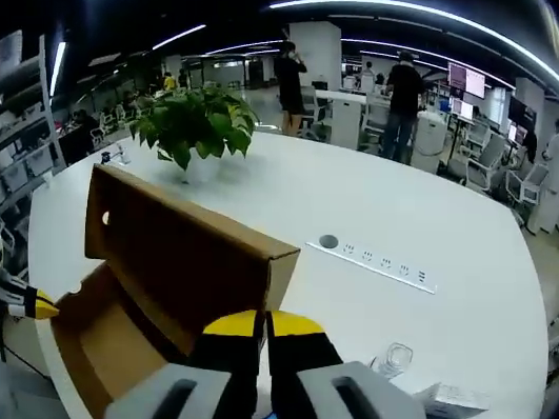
> From the camera, how far is the lid at x=188, y=250?
17.2 centimeters
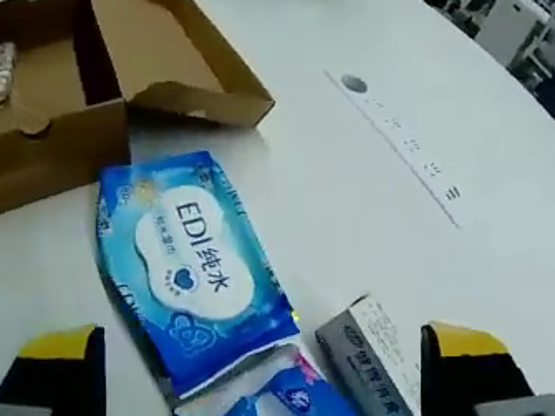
> From the camera, how far is the spot at x=552, y=154?
55.3 centimeters
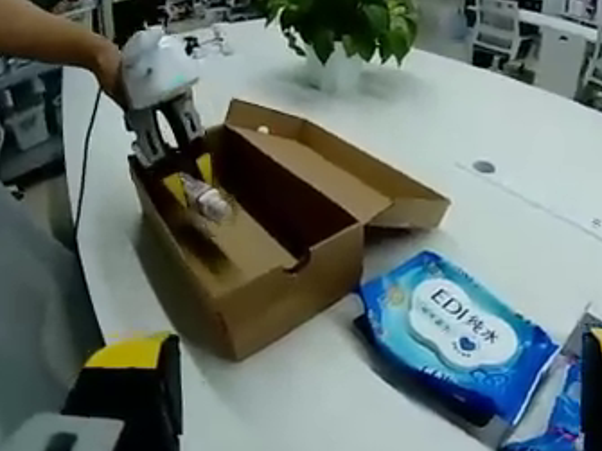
> From the camera, how far is the spot at x=115, y=189?
57.3 centimeters
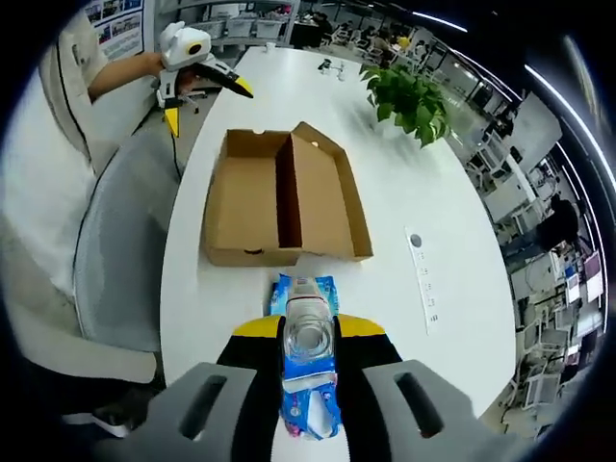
> From the camera, how far is the blue soft pack at x=306, y=385?
25.1 centimeters
